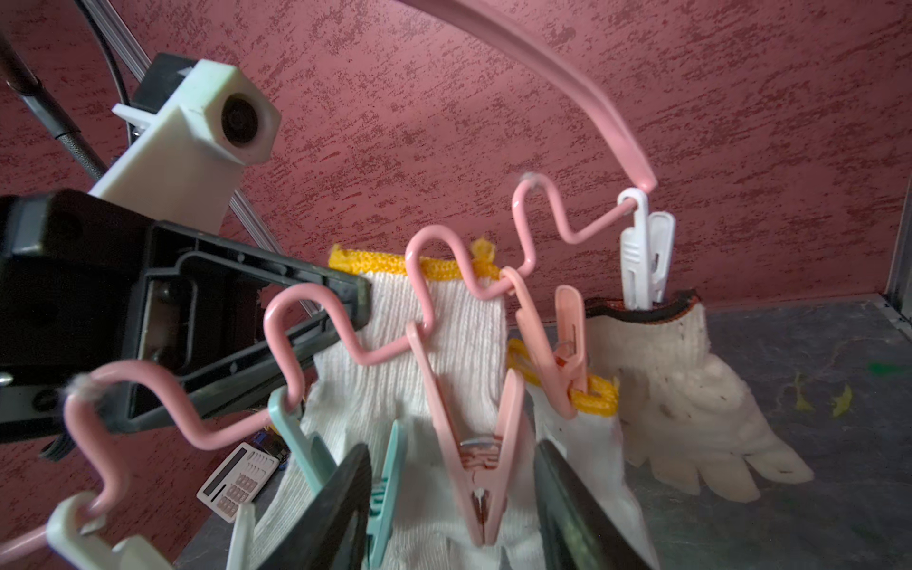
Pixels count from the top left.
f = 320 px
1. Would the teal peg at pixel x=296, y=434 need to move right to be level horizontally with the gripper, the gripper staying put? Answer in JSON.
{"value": true}
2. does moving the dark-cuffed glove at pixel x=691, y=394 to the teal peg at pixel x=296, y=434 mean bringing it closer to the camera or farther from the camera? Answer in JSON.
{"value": "closer"}
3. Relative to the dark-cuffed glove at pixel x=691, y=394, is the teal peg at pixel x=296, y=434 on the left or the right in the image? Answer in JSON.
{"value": "left"}
